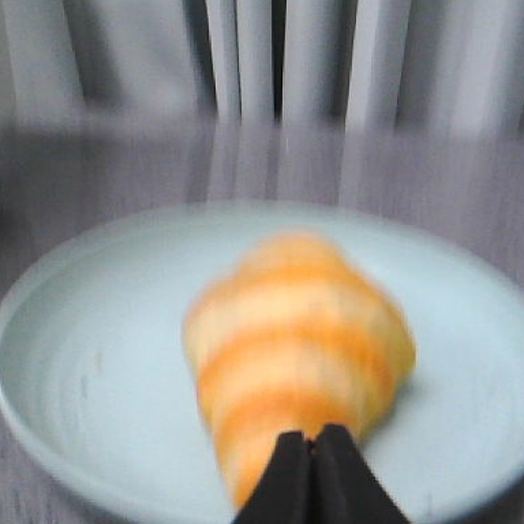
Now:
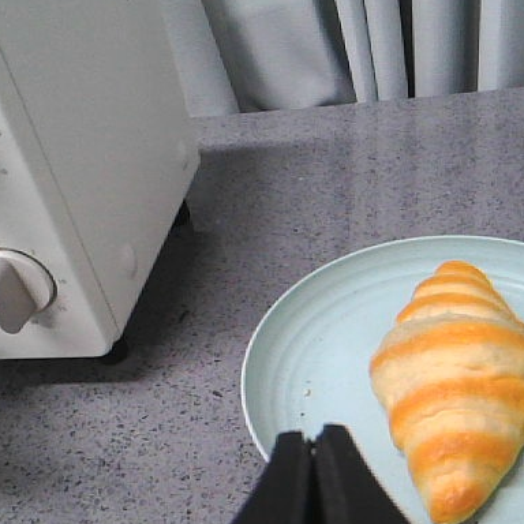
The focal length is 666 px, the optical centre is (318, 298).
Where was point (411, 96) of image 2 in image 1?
[277, 122]
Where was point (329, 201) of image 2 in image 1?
[171, 190]
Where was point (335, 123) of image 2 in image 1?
[191, 129]
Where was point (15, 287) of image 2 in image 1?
out of view
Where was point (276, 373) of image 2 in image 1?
[58, 335]
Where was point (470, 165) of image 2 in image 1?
[331, 177]
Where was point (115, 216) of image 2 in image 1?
out of view
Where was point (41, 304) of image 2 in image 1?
out of view
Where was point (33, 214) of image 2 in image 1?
out of view
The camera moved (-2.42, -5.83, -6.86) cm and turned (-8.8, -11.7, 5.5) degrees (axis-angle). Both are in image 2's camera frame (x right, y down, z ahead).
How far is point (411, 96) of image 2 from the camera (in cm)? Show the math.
Same point in image 1: (277, 122)
Lens distortion: small
Without the rotation = (277, 122) rotated by (8.8, 11.7, -5.5) degrees = (392, 4)
Disparity in y = 4 - 96 = -92 px
Pixels from centre = 4 - 298 = -294 px
Depth = (focal length · move down - pixels from centre · move ahead) / disparity = (666 · (-5.83) - (-294) · (-6.86)) / (-92) = (-3882.78 - 2016.84) / (-92) = -5899.62 / (-92) = 64.1 cm
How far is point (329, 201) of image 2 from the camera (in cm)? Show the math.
Same point in image 1: (171, 190)
Lens distortion: small
Without the rotation = (171, 190) rotated by (8.8, 11.7, -5.5) degrees = (292, 94)
Disparity in y = 94 - 201 = -107 px
Pixels from centre = 94 - 298 = -204 px
Depth = (focal length · move down - pixels from centre · move ahead) / disparity = (666 · (-5.83) - (-204) · (-6.86)) / (-107) = (-3882.78 - 1399.44) / (-107) = -5282.22 / (-107) = 49.4 cm
